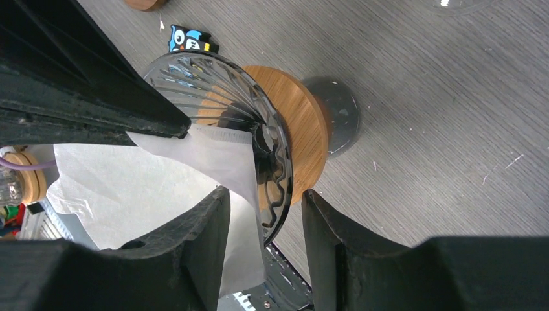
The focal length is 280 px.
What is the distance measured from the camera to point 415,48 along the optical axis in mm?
252

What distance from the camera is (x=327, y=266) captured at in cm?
8.3

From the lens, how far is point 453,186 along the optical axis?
0.26 m

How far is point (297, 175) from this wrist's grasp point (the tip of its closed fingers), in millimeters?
37

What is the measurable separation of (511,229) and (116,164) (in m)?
0.32

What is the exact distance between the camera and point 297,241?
36.5cm

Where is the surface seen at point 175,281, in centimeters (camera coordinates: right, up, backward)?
(-2.2, -2.8, -6.3)

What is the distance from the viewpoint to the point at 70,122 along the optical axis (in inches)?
3.70

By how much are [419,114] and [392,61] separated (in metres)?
0.06

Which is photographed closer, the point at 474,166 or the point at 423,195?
the point at 474,166

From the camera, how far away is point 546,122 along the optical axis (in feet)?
0.73

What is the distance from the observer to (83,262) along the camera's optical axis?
0.04 metres

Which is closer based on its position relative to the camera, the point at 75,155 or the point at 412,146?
the point at 75,155

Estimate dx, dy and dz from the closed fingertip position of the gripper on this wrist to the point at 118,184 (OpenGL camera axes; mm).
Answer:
(-80, 4, -2)

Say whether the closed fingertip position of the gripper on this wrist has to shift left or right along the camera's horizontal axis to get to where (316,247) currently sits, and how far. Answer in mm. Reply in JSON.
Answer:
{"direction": "right", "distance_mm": 19}

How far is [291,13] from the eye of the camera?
0.30m

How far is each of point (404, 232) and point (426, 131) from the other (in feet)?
0.36

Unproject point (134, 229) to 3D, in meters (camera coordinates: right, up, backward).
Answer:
(-0.076, -0.039, -0.155)

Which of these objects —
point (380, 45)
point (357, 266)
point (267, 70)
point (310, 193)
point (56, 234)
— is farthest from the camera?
point (56, 234)

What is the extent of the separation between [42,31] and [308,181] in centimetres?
14.3

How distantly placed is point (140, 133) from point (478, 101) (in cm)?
26.8

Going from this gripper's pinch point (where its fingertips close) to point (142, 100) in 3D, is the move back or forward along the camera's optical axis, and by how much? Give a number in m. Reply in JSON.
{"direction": "back", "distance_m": 0.042}

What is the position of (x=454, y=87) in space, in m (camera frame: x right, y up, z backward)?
(0.162, 0.063, -0.245)

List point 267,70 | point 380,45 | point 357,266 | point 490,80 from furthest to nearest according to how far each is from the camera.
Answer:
point 380,45 → point 490,80 → point 267,70 → point 357,266

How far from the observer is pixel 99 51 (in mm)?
113
